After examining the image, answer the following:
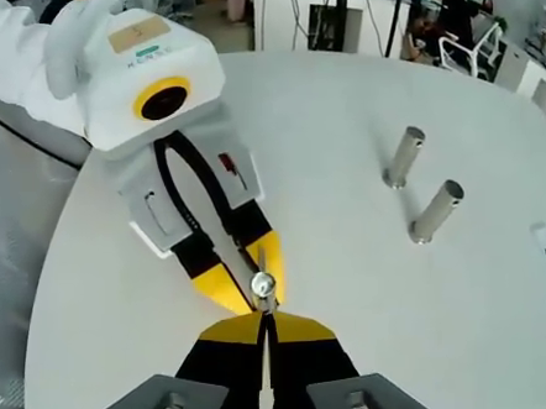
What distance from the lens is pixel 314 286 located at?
0.19 meters

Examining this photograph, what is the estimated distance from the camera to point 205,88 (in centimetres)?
11.1

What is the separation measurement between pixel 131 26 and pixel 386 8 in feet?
6.66

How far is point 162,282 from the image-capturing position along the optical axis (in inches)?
7.33

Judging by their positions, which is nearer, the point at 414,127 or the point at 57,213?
the point at 414,127

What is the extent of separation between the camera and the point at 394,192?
0.25 meters

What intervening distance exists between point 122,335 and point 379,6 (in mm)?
2132

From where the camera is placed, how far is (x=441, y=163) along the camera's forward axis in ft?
0.90

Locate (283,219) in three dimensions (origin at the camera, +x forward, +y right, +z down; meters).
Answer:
(0.225, 0.009, 0.013)

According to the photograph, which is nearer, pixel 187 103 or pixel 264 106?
pixel 187 103

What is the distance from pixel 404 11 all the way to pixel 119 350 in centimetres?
222.8

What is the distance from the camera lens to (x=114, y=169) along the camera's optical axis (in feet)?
0.42

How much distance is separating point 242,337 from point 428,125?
1.228 ft

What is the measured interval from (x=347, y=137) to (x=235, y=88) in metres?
0.18

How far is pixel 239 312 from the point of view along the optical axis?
0.15 metres

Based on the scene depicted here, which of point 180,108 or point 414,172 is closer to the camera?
point 180,108

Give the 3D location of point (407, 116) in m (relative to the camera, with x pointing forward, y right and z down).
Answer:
(0.332, 0.199, -0.126)

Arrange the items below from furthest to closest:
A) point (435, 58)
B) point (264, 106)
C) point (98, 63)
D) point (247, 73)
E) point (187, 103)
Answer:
point (435, 58) → point (247, 73) → point (264, 106) → point (187, 103) → point (98, 63)

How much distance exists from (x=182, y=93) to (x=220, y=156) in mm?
54

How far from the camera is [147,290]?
7.11 inches

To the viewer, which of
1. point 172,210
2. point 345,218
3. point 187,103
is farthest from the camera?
point 345,218

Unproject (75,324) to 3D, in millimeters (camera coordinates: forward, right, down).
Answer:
(154, -161, 103)

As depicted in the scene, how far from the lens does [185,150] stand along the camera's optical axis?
14.6 centimetres
